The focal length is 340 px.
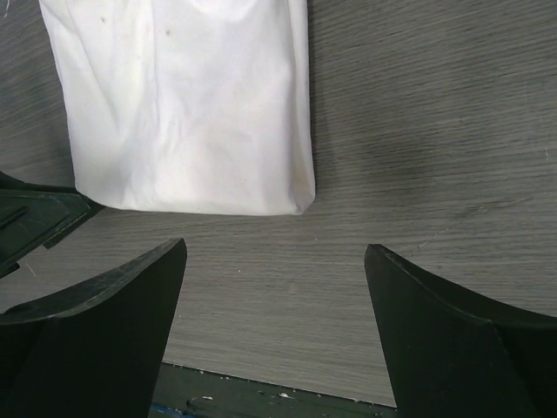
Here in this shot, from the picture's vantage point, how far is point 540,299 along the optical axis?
7.64 inches

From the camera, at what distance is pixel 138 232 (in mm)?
323

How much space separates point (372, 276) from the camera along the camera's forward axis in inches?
5.41

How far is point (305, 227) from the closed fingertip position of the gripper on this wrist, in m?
0.10

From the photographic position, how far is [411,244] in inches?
8.57

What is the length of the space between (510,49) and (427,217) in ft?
0.32

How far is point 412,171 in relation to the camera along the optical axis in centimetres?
20.6

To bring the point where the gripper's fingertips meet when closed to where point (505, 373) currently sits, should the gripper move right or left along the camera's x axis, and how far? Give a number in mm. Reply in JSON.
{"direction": "right", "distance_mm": 42}

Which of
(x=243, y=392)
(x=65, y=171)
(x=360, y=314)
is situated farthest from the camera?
(x=65, y=171)

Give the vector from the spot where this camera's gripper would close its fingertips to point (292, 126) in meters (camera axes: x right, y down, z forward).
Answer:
(0.011, -0.067, 0.054)

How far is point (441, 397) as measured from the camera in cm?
8.1

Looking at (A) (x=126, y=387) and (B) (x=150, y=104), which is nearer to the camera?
(A) (x=126, y=387)

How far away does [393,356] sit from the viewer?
0.11m

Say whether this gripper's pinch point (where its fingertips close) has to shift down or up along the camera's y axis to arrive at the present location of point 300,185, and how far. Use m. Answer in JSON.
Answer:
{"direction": "up", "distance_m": 0.032}

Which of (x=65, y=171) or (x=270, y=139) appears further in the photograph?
(x=65, y=171)

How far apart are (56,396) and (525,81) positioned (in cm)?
22.5

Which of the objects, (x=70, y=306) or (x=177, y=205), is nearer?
(x=70, y=306)

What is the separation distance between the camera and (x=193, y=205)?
0.24 metres

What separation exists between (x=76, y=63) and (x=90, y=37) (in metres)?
0.03

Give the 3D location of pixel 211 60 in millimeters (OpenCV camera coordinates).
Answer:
(-43, -93, 212)

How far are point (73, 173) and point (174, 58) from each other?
193mm

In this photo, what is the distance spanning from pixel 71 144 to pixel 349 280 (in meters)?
0.26

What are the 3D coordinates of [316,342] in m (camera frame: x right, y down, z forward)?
(0.029, 0.106, 0.268)

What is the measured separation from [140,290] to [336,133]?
15.9cm

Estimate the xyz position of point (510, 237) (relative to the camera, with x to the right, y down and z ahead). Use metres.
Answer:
(0.132, 0.016, 0.193)

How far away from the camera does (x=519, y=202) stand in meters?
0.19

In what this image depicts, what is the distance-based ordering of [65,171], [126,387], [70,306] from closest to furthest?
[70,306] < [126,387] < [65,171]
